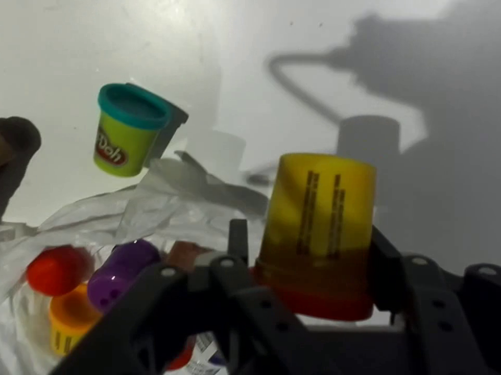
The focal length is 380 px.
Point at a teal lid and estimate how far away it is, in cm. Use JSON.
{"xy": [128, 102], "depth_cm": 26.7}
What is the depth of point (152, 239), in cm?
33.7
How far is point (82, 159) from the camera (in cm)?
32.0
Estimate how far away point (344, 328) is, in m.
0.097
